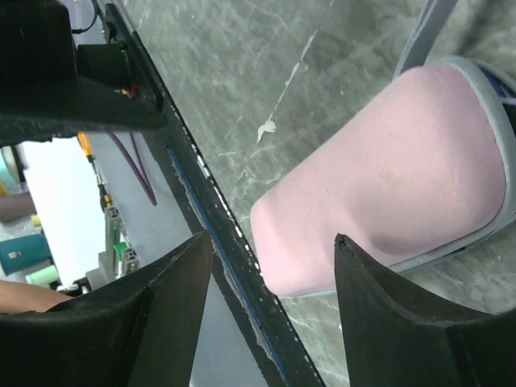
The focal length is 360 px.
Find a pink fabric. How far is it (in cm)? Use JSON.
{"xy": [398, 186], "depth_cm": 14.0}
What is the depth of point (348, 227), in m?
0.165
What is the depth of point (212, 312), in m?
0.516
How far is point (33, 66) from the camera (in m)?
0.184
